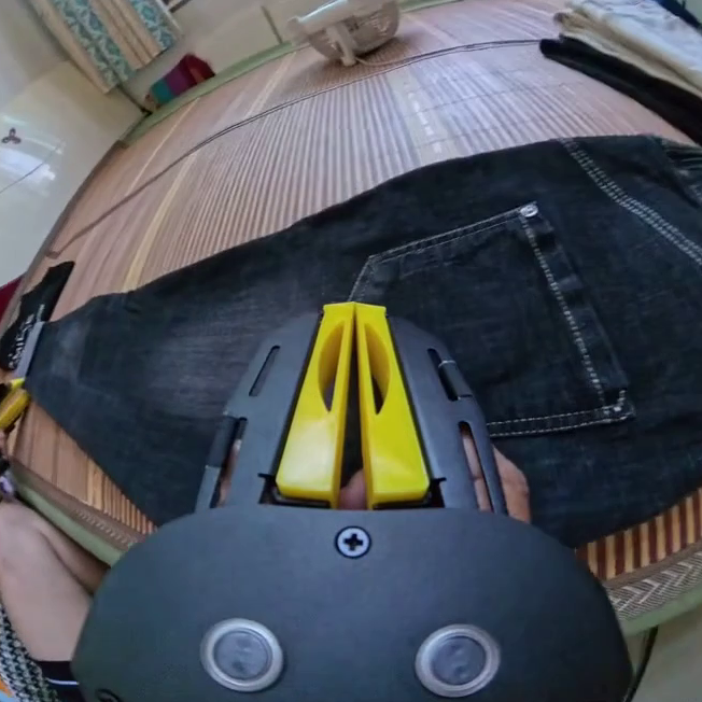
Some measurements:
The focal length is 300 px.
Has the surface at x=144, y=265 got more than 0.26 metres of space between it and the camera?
Yes
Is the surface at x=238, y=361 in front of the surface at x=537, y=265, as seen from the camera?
No
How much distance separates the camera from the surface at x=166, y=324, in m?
0.40
